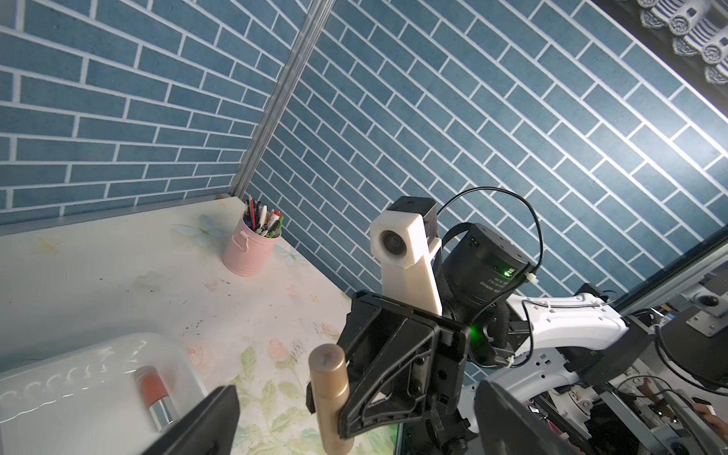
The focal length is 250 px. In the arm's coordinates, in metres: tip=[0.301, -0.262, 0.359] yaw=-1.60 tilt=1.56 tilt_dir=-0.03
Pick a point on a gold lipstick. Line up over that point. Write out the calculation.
Gold lipstick: at (329, 393)
Where the gripper would land: below the image
Error right in the image ≈ 0.009 m
Error up in the image ≈ 0.022 m
Image right, in the arm's axes = (cos(yaw), sin(yaw)) = (cos(-1.60), sin(-1.60)) = (-0.029, -1.000)
Image up, in the arm's axes = (-sin(yaw), cos(yaw)) = (1.000, -0.029)
Move = error right × image right + error up × image up = 0.009 × (-0.029, -1.000) + 0.022 × (1.000, -0.029) = (0.022, -0.010) m
New position = tip + move = (0.301, -0.262) + (0.022, -0.010) = (0.323, -0.272) m
Distance to move = √(0.022² + (-0.010)²) = 0.024 m
Lined up already (within 0.02 m)? 0.024 ≥ 0.02, so no
